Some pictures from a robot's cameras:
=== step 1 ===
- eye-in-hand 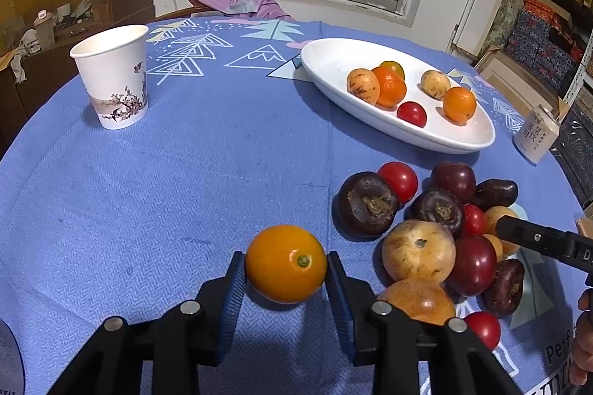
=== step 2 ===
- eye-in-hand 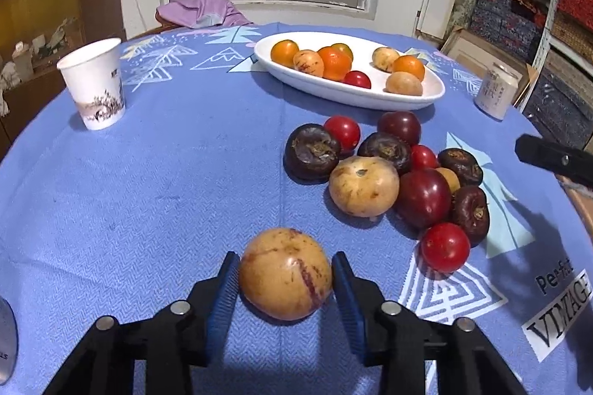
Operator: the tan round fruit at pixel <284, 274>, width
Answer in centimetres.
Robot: 4.3 centimeters.
